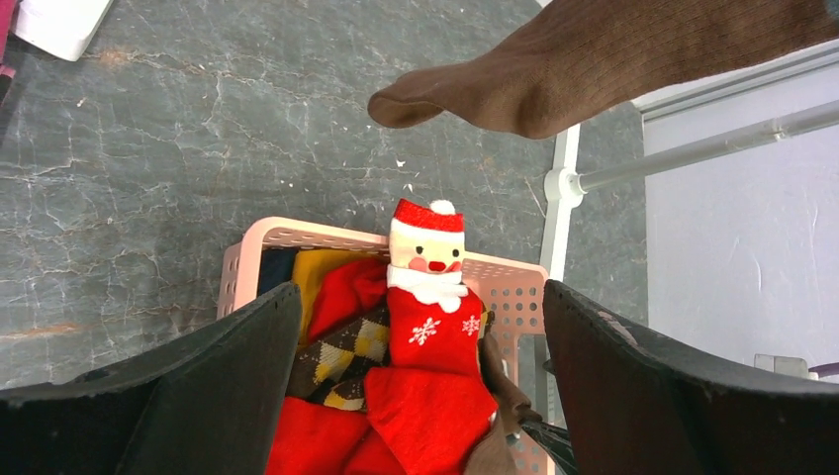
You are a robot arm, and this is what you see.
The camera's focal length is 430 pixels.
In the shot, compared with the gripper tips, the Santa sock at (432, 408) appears lower.
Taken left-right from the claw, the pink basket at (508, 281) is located 8.7cm to the right.
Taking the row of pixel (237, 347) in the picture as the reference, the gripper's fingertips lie above it.
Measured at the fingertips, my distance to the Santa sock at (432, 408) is 15.3cm.
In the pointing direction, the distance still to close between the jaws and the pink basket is 16.5cm.
